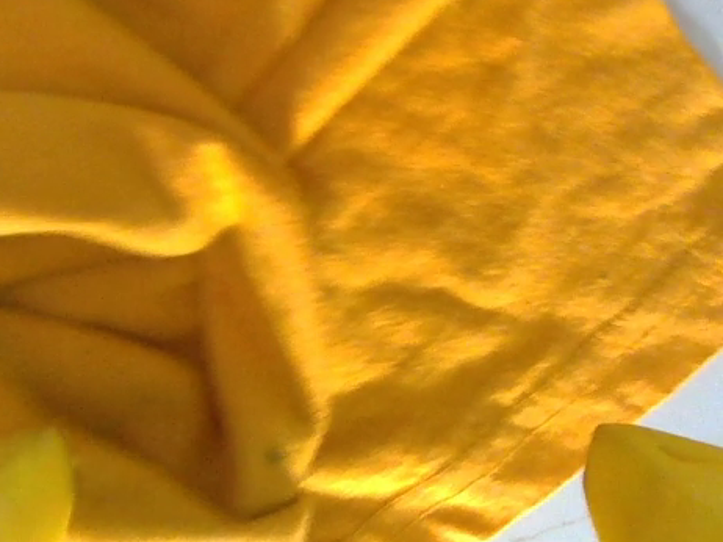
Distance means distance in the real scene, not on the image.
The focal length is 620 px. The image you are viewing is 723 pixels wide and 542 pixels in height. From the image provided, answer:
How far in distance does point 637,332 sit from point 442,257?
4.8 centimetres

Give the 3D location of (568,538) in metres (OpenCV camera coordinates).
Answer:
(0.049, 0.064, 0.155)

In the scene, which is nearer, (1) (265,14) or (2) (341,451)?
(1) (265,14)

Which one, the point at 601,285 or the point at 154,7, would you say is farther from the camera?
the point at 601,285

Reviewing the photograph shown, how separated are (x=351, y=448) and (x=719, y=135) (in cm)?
10.7

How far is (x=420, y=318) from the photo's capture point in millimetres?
140

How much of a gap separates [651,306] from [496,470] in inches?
2.03

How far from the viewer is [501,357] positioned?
143 millimetres

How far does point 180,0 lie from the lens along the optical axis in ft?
0.390

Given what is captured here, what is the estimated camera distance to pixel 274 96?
123 mm

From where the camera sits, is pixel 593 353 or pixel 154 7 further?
pixel 593 353

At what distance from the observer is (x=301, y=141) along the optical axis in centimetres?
12.6

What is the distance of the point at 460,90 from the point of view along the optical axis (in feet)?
0.427

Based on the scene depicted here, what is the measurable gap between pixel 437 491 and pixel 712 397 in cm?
6.8

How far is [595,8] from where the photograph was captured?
0.130 m

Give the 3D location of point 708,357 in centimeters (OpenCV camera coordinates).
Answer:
(7.9, 2.0, 14.8)

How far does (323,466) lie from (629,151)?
3.81 inches

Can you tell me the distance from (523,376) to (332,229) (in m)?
0.055

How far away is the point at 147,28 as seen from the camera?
0.118m

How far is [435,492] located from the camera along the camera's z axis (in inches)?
5.84

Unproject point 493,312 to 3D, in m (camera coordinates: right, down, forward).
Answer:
(0.029, 0.009, 0.141)
